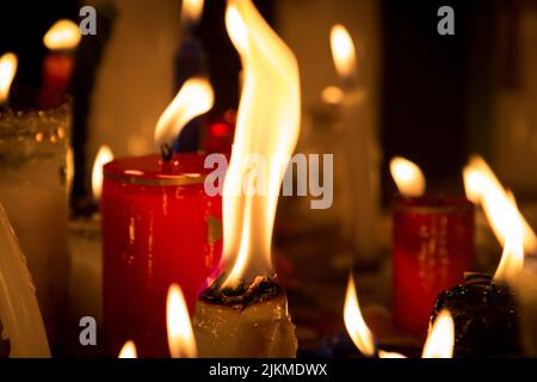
[request] If you measured the candle top rim at pixel [159, 170] with a tape, what would you get along its longest side (millimetres)? Format: JSON
[reply] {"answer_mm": 62}
[request] What depth would a depth sensor at the camera report for the candle top rim at pixel [159, 170] (millimetres)? Format: JSON
[reply] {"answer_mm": 766}
